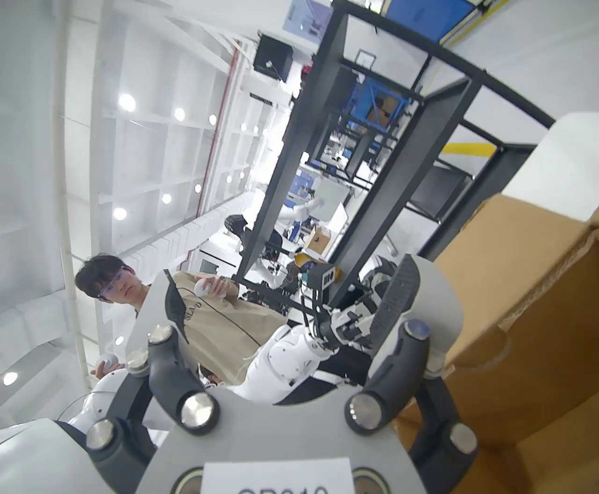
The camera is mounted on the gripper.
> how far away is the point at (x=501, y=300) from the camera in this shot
About 16.8 centimetres
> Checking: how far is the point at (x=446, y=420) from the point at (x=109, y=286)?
About 108.2 centimetres
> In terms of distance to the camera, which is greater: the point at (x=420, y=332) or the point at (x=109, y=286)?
The point at (x=109, y=286)
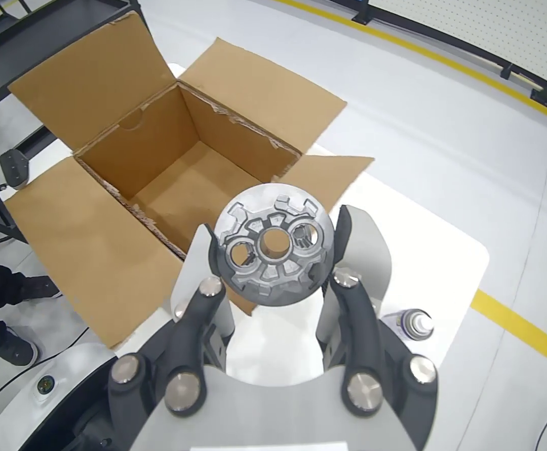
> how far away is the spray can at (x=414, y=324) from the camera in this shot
About 32.6 centimetres
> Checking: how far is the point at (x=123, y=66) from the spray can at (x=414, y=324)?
About 60.9 centimetres
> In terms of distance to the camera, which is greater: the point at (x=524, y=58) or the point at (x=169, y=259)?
The point at (x=524, y=58)
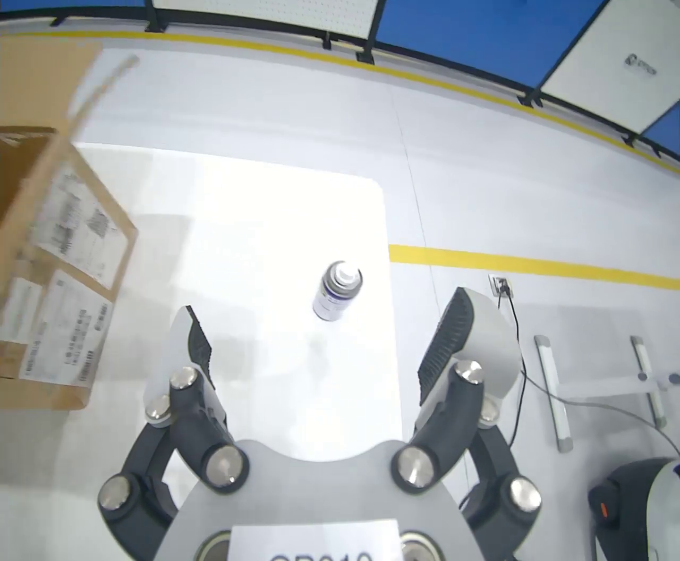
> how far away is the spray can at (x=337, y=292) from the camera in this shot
About 26.4 centimetres
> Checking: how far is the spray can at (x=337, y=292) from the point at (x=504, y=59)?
About 275.4 centimetres
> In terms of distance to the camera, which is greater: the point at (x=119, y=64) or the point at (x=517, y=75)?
The point at (x=517, y=75)
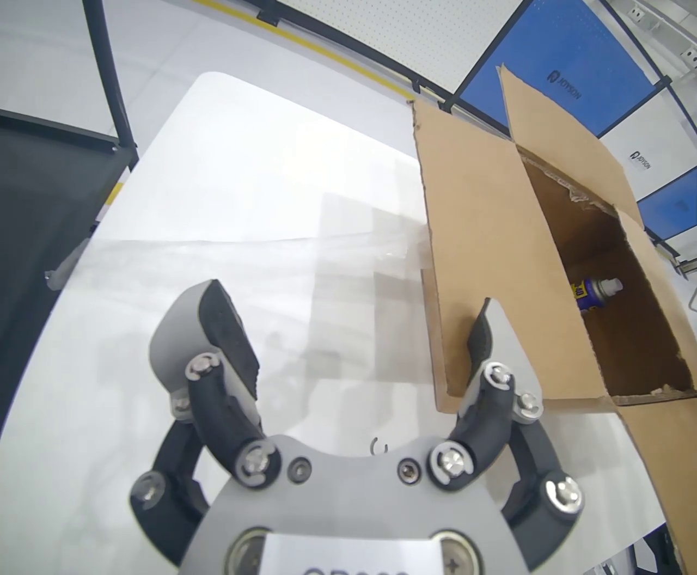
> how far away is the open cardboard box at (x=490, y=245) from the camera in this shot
About 16.6 centimetres
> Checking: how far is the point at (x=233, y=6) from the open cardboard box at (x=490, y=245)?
About 244.0 centimetres
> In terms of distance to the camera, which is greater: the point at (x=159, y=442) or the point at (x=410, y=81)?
The point at (x=410, y=81)
